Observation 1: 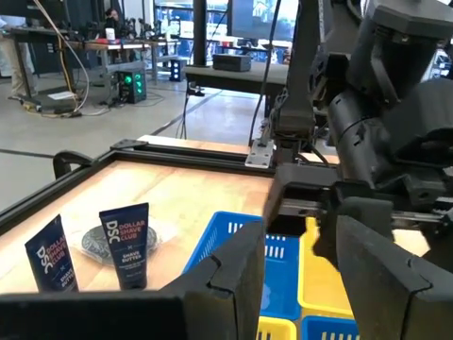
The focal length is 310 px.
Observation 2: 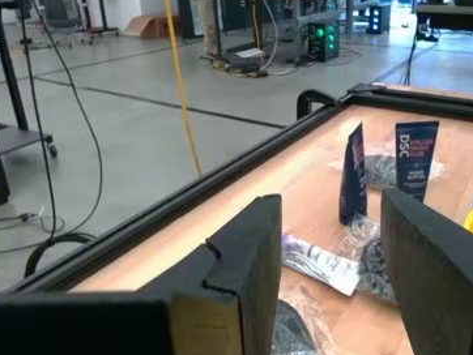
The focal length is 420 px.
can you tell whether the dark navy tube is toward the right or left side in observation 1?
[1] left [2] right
1
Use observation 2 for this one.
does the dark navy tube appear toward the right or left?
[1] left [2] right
2
